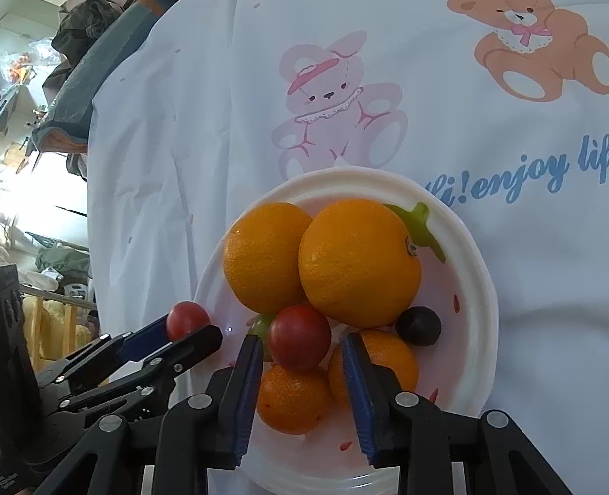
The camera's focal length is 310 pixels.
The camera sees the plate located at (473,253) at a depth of 124mm.
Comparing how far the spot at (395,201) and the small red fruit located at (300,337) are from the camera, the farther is the spot at (395,201).
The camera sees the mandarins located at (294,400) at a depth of 139mm.
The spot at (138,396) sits 114mm from the camera.
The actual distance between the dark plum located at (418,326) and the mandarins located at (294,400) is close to 71mm.
